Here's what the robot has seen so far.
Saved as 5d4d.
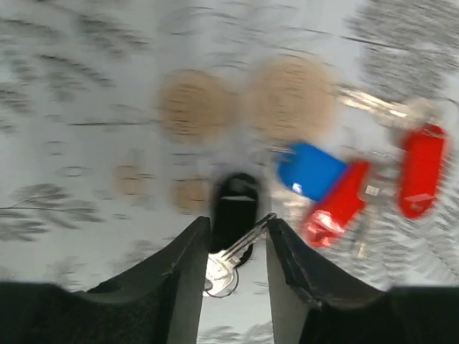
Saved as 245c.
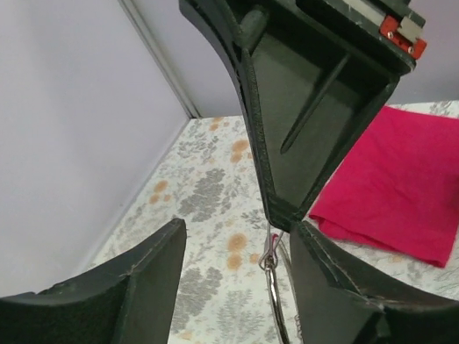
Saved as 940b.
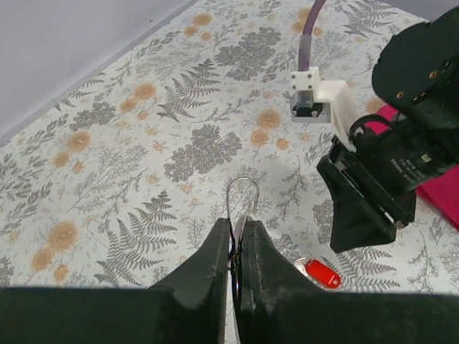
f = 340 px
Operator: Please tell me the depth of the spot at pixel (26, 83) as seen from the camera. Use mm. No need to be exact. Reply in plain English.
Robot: Relative to the camera, the spot at pixel (26, 83) sits at a depth of 624 mm.
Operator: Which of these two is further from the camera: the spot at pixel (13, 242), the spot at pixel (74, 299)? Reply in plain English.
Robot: Of the pair the spot at pixel (13, 242) and the spot at pixel (74, 299), the one farther out is the spot at pixel (13, 242).
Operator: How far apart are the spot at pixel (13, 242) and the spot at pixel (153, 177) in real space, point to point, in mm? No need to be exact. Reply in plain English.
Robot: The spot at pixel (13, 242) and the spot at pixel (153, 177) sit about 226 mm from each other.
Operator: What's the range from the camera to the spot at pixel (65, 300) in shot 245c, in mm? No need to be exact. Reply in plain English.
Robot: The distance from the camera to the spot at pixel (65, 300) in shot 245c is 59 mm.
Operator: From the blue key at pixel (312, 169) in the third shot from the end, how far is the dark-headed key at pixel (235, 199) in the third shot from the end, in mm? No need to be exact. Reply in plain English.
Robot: The Euclidean distance from the blue key at pixel (312, 169) in the third shot from the end to the dark-headed key at pixel (235, 199) in the third shot from the end measures 36 mm.
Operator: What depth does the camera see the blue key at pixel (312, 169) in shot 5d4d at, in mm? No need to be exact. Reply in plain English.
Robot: Seen from the camera, the blue key at pixel (312, 169) in shot 5d4d lies at a depth of 150 mm.
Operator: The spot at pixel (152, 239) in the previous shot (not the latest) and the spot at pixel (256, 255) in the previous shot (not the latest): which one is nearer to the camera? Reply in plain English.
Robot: Depth-wise, of the spot at pixel (152, 239) in the previous shot (not the latest) and the spot at pixel (256, 255) in the previous shot (not the latest), the nearer is the spot at pixel (152, 239) in the previous shot (not the latest).
